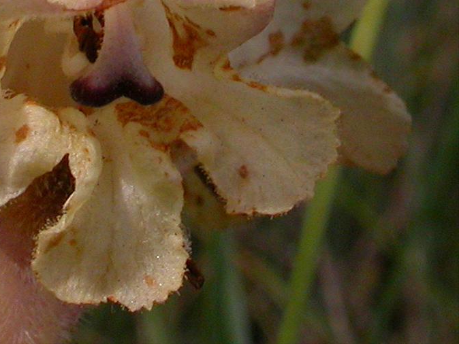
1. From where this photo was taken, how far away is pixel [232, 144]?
About 7.3 centimeters
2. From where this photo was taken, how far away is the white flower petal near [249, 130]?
About 7.3 centimeters
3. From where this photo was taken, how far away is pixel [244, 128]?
About 7.3 centimeters
